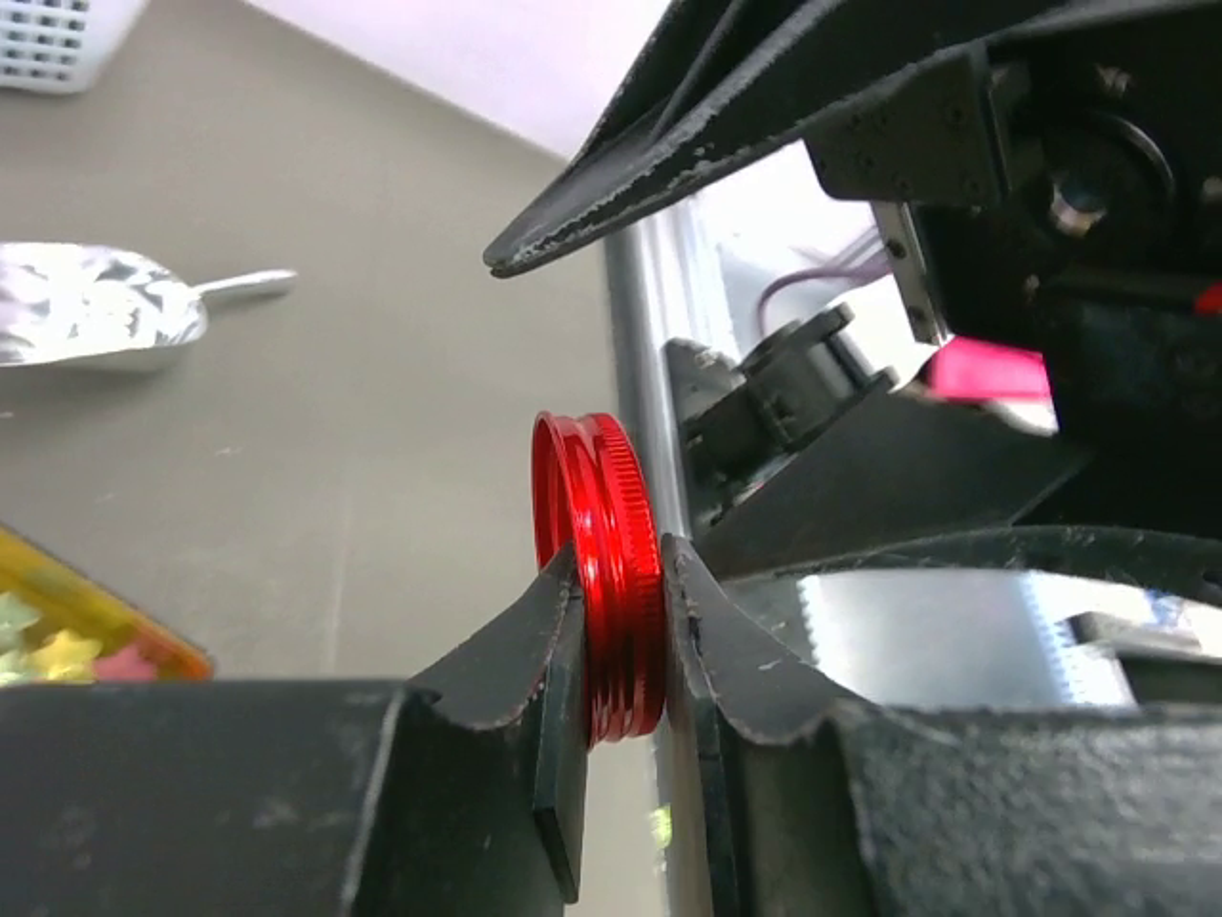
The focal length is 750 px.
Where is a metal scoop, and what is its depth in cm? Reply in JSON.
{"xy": [96, 306], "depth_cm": 31.1}
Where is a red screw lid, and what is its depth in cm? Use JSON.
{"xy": [587, 486], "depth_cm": 12.0}
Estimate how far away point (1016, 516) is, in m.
0.155
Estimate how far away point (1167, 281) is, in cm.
13.2
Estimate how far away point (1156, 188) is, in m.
0.130
